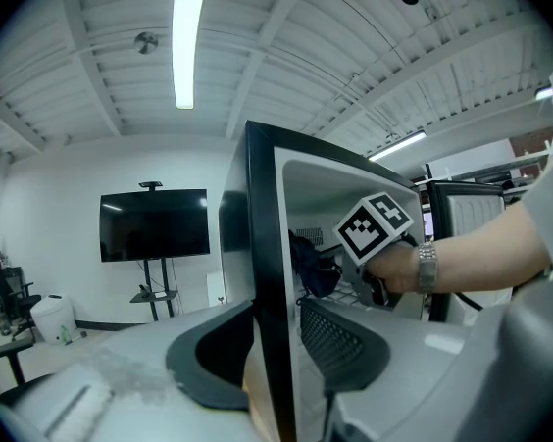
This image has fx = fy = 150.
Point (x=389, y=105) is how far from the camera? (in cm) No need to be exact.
About 157cm.
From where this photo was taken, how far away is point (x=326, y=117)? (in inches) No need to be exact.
80in from the camera.
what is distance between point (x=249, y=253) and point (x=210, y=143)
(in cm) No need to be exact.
Estimated: 252cm.
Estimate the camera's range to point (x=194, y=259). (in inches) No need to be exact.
Somewhere near 67in.
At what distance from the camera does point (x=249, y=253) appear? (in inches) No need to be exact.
Roughly 4in from the viewpoint.
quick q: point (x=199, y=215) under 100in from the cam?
yep
